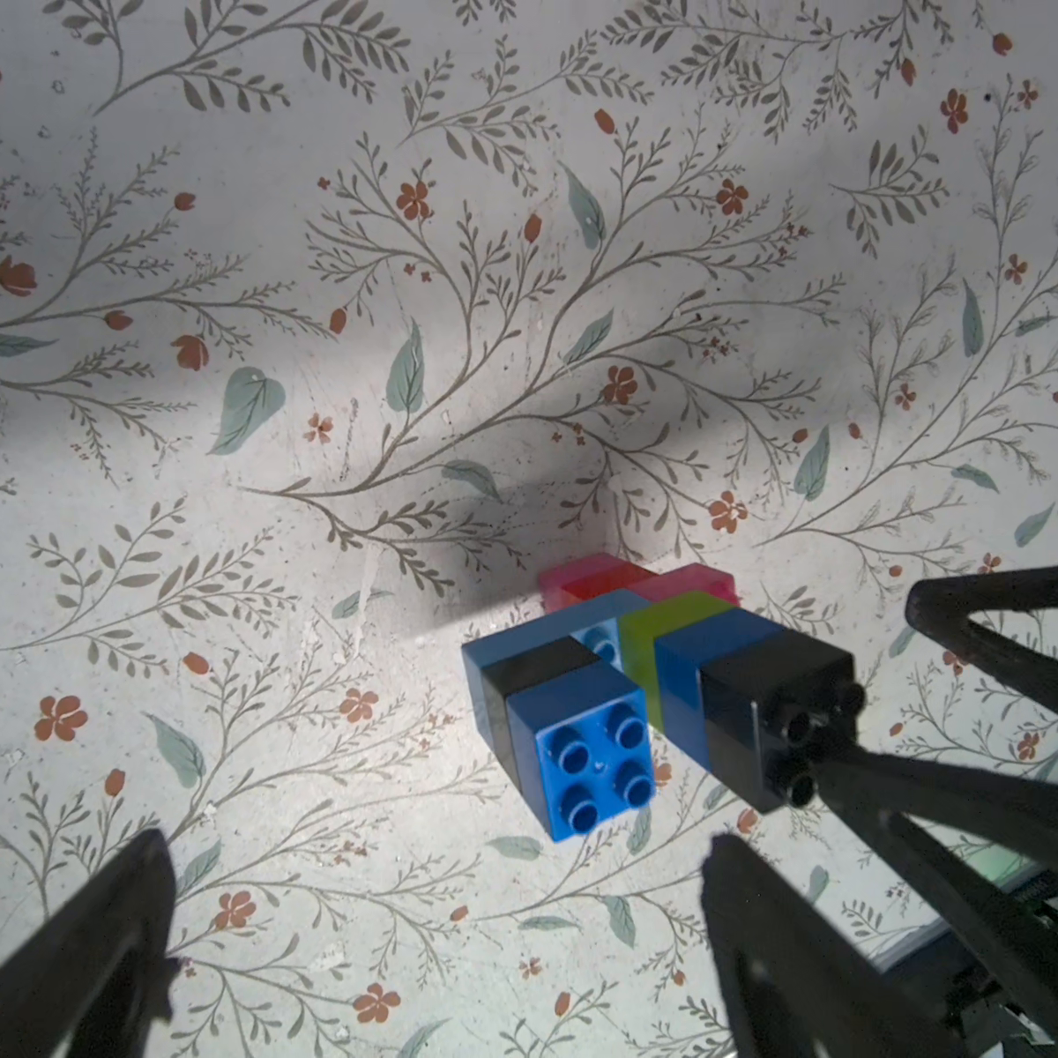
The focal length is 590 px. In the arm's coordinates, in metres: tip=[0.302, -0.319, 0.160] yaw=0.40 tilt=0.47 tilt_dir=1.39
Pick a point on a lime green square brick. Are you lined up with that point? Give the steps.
Lime green square brick: at (687, 607)
Going straight down, the gripper lands at: (357, 639)
Error right in the image ≈ 0.093 m
Error up in the image ≈ 0.020 m
Image right, in the arm's axes = (cos(yaw), sin(yaw)) = (cos(0.40), sin(0.40)) = (0.921, 0.389)
Image up, in the arm's axes = (-sin(yaw), cos(yaw)) = (-0.389, 0.921)
Move = error right × image right + error up × image up = 0.093 × (0.921, 0.389) + 0.020 × (-0.389, 0.921) = (0.078, 0.055) m
Target = tip + move = (0.302, -0.319) + (0.078, 0.055) = (0.380, -0.264) m
Length of the move = √(0.078² + 0.055²) = 0.095 m
Lined up (within 0.02 m)? 0.095 ≥ 0.02, so no
